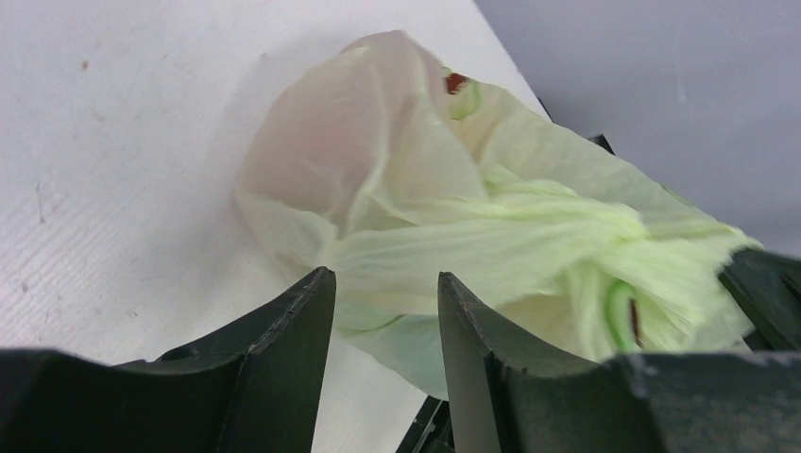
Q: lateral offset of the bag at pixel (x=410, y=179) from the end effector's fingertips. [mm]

10 to the right

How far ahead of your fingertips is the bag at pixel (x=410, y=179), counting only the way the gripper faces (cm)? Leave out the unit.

7.1

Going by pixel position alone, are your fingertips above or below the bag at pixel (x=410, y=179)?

below

